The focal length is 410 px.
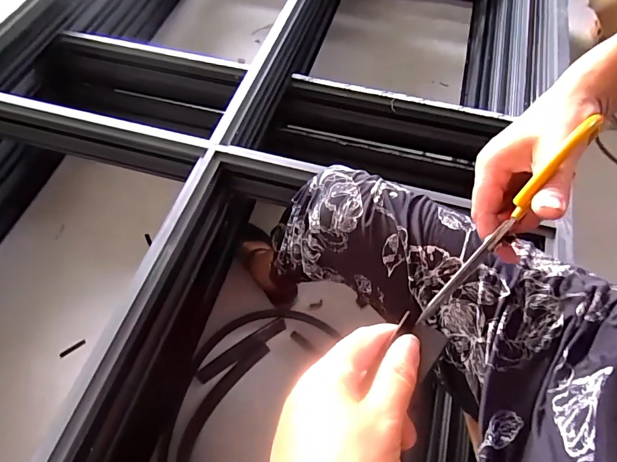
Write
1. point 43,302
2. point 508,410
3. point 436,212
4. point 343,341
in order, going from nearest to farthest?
1. point 343,341
2. point 508,410
3. point 436,212
4. point 43,302

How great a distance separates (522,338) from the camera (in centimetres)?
41.5

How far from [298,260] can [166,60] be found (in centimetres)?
63.0

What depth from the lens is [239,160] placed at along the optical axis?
28.12 inches

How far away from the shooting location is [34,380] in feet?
3.012

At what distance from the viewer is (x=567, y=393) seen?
37.0cm

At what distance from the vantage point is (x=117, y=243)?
42.47 inches

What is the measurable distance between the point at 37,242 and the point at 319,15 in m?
0.888

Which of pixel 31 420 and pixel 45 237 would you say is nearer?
pixel 31 420

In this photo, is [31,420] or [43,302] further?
[43,302]

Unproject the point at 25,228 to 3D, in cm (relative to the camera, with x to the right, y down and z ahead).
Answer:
(-67.3, -0.6, 102.2)

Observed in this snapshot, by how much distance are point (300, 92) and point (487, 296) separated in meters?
0.671

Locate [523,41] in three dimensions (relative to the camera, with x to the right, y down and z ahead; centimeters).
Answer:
(54.0, -47.7, 100.8)

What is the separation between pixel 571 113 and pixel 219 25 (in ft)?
5.462

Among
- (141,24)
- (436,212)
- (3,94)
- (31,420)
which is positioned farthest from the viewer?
(141,24)

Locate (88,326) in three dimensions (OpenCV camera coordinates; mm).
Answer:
(-501, 218, 970)

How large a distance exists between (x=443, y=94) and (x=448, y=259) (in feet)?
3.465

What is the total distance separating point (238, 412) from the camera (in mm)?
943

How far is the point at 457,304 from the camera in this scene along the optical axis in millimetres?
448

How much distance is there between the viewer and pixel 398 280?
477 mm

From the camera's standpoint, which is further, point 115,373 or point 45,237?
point 45,237

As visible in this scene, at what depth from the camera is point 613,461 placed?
0.937ft

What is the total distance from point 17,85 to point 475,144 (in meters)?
1.141
